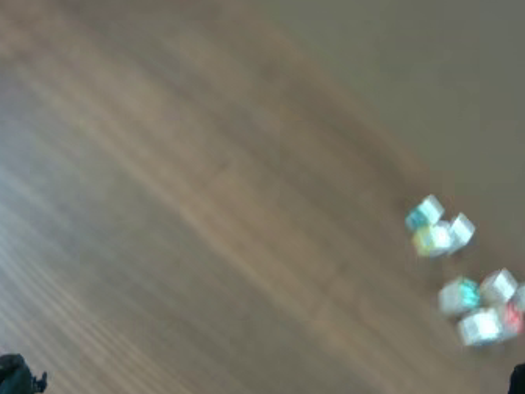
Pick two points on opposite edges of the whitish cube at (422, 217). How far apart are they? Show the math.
True span ~ 5.2 cm
Endpoints: (410, 229), (439, 203)
Apparent span = sqrt((439 - 410)**2 + (229 - 203)**2) = 39 px
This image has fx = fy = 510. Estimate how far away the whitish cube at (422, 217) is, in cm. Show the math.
Distance = focal length * true span / apparent span = 510 * 5.2 / 39 = 68.0 cm
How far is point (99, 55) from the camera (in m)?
0.519
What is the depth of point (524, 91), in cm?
65.2
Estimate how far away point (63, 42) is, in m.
0.502
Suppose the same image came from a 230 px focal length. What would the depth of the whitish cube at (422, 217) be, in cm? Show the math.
Distance = focal length * true span / apparent span = 230 * 5.2 / 39 = 30.7 cm
